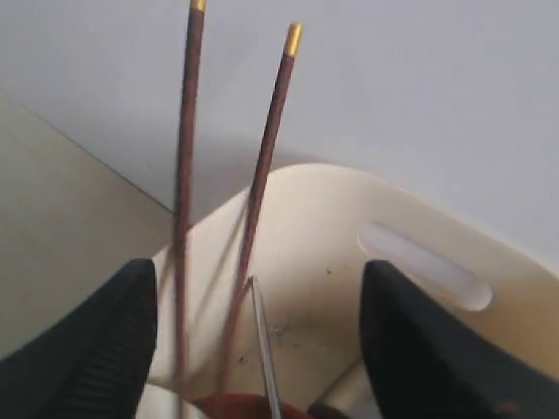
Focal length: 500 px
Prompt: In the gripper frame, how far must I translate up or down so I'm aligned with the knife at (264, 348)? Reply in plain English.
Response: Roughly 15.9 cm down.

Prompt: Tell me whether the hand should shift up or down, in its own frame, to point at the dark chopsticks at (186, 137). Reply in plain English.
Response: Shift down.

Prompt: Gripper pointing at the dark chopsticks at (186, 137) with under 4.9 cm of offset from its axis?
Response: No.

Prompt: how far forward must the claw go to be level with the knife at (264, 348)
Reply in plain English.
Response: 16.3 cm in the pointing direction.

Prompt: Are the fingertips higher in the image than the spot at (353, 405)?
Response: Yes.

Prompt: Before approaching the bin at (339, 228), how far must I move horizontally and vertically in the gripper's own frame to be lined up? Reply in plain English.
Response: It's 5.1 cm right and 7.2 cm down in the gripper's frame.

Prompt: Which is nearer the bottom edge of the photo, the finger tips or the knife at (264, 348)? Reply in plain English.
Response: The knife at (264, 348) is closer to the bottom edge than the finger tips.

